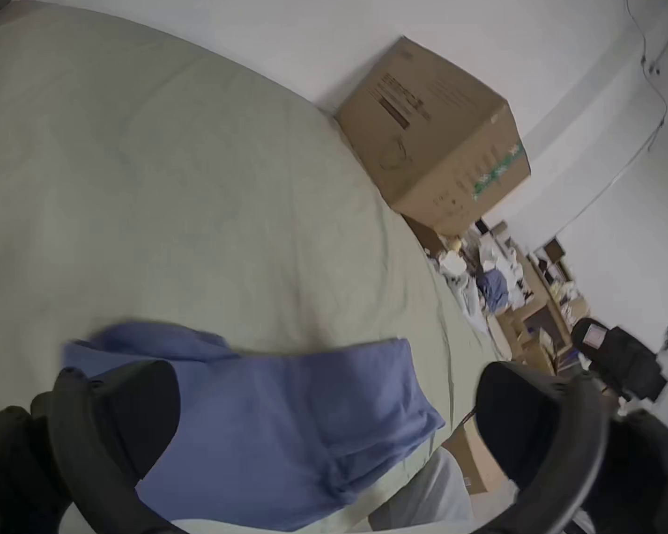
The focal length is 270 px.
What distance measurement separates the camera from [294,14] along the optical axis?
0.639 metres

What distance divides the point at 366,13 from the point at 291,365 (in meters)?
1.155

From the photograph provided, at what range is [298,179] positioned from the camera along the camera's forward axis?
0.514m

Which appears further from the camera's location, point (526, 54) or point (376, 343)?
point (526, 54)

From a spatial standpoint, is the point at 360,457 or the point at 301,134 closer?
the point at 360,457

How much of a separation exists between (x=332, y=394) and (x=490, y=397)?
0.244 m

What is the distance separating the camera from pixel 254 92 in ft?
2.092

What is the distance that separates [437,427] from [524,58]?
1.840 m

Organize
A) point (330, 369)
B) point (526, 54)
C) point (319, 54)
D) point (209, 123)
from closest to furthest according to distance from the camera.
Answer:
point (330, 369), point (209, 123), point (319, 54), point (526, 54)

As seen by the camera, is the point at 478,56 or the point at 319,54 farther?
the point at 478,56

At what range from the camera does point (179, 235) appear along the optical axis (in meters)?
0.266

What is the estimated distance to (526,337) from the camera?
48.44 inches

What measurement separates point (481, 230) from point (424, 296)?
118.2 centimetres

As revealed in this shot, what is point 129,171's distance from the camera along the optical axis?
0.251 meters

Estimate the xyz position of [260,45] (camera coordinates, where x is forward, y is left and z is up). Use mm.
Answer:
(707, 268, 794)

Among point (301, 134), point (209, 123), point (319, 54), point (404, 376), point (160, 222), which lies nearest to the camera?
point (160, 222)

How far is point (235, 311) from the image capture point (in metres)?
0.270

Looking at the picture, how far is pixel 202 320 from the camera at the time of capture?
0.783 feet

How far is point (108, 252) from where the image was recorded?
0.197m

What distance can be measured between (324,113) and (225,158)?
2.533 feet

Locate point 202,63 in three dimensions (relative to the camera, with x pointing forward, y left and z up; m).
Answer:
(0.541, 0.377, 0.568)

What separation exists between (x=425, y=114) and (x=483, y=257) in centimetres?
67.3

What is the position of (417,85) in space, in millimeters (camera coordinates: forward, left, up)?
(763, -304, 635)
